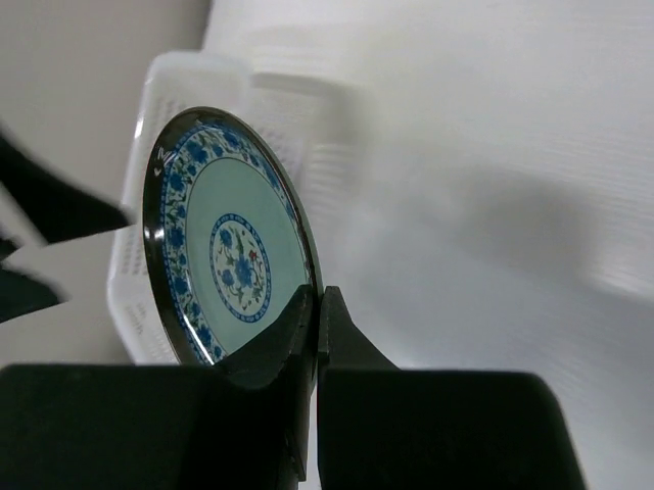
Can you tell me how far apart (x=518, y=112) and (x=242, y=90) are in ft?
0.715

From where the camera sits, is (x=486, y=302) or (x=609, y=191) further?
(x=486, y=302)

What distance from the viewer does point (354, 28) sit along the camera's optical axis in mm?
394

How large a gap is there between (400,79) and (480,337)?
0.225 meters

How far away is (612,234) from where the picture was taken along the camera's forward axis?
0.228 metres

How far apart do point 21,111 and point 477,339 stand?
684 millimetres

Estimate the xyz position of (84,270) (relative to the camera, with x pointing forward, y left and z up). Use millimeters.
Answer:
(708, 449, -50)

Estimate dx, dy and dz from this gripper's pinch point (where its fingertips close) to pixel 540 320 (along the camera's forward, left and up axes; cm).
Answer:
(10.4, -13.6, -3.1)

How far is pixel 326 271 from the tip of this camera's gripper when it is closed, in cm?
24.6

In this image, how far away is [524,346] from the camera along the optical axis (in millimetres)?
259

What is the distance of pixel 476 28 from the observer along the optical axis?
0.299 m

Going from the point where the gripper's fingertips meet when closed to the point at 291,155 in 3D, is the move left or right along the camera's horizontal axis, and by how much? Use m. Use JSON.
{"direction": "left", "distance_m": 0.043}

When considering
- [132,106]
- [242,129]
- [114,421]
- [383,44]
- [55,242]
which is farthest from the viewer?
[132,106]

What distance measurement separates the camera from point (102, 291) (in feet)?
2.428

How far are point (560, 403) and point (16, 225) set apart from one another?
2.473 ft

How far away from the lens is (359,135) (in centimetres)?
37.7

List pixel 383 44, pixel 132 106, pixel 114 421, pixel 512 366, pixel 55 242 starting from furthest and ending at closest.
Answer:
1. pixel 132 106
2. pixel 383 44
3. pixel 55 242
4. pixel 512 366
5. pixel 114 421

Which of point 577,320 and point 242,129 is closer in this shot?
point 242,129

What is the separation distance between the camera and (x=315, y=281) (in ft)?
0.516

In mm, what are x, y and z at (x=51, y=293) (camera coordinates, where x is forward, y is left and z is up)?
(203, 146, -26)

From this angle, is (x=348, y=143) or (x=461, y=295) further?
(x=348, y=143)

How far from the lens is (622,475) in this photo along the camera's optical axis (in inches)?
8.56

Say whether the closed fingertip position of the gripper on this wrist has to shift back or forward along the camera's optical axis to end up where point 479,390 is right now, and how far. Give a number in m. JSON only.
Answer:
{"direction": "back", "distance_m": 0.117}

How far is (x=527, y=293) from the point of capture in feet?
0.853

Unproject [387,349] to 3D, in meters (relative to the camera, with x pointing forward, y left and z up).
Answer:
(0.336, -0.043, -0.090)

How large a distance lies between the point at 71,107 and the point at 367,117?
1.671 ft

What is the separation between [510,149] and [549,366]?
0.475 ft
